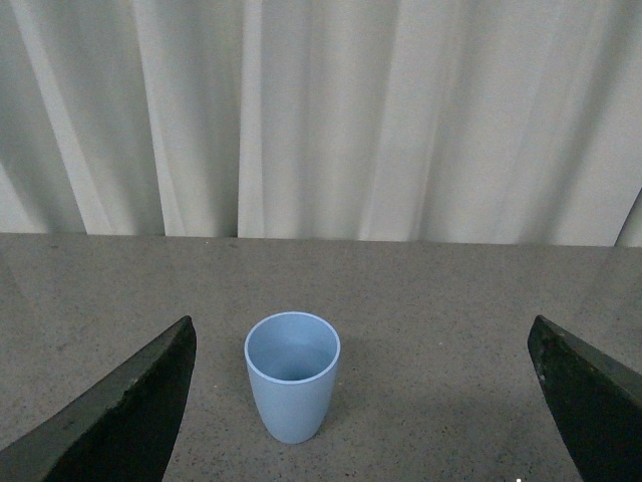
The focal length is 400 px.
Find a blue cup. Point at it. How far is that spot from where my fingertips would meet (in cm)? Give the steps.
Where the fingertips would meet: pixel (355, 331), depth ≈ 10.2 cm
Blue cup: pixel (293, 346), depth ≈ 38.0 cm
Forward = object depth - fingertip depth = 38.0 - 10.2 = 27.8 cm
Right of the fingertips ≈ -3.5 cm
Down from the fingertips ≈ 7.3 cm
Total distance = √(forward² + right² + down²) = √(27.8² + (-3.5)² + 7.3²) = 29.0 cm
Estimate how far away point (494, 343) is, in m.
0.47
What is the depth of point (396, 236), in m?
0.68
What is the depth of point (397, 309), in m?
0.52
